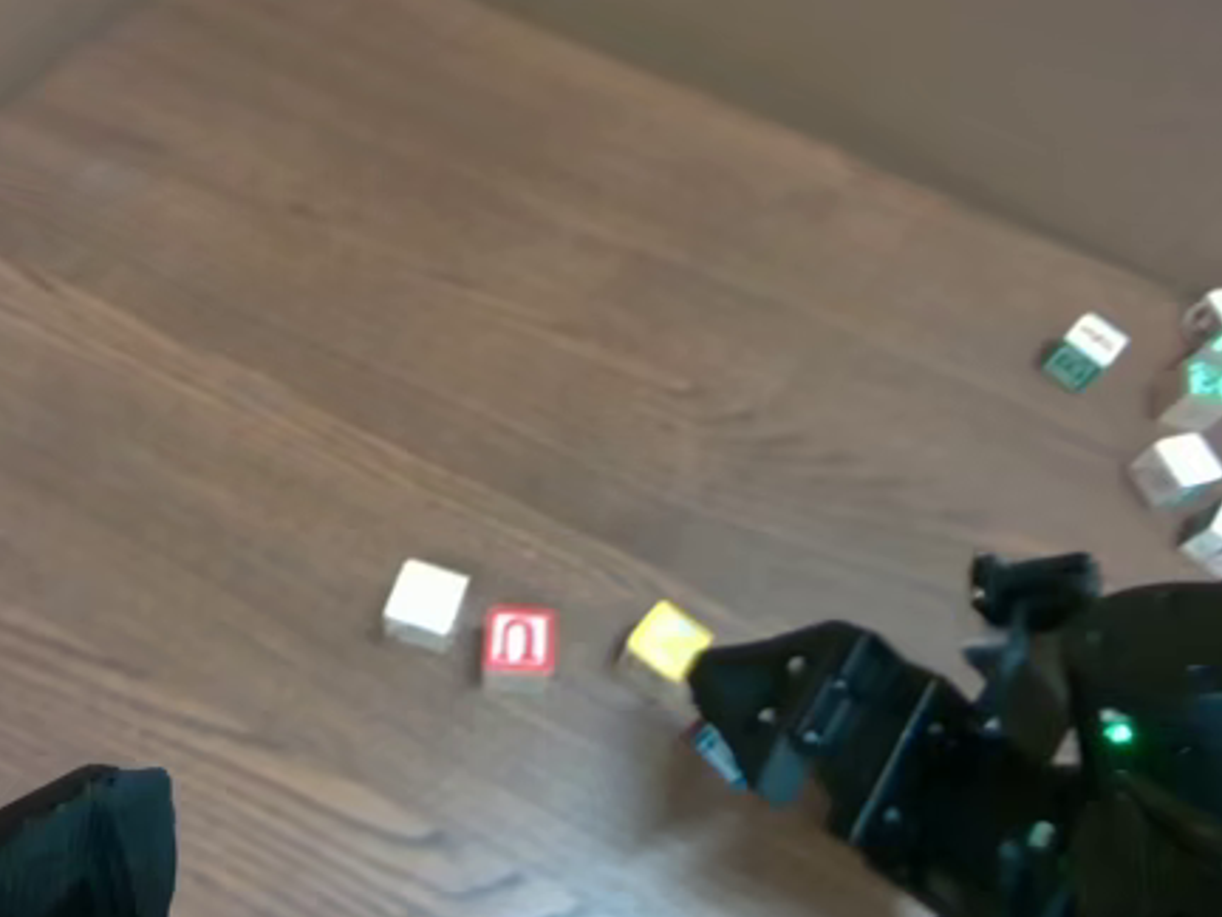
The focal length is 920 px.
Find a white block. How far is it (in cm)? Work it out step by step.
Pixel: (1175, 471)
Edges: (1144, 492), (1209, 446)
Span in pixels = √((1209 - 1144)² + (492 - 446)²) = 80 px
Real span ≈ 4.3 cm
Distance from the camera = focal length × real span / span in pixels = 920 × 4.3 / 80 = 49.5 cm
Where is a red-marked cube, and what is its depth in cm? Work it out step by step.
Pixel: (521, 626)
Edges: (519, 607), (519, 686)
Span in pixels = 686 - 607 = 79 px
Real span ≈ 3.5 cm
Distance from the camera = focal length × real span / span in pixels = 920 × 3.5 / 79 = 40.8 cm
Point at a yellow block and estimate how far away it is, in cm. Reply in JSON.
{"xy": [666, 621], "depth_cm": 42.6}
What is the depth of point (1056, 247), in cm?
63.8
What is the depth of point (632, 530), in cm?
48.2
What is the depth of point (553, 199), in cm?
59.4
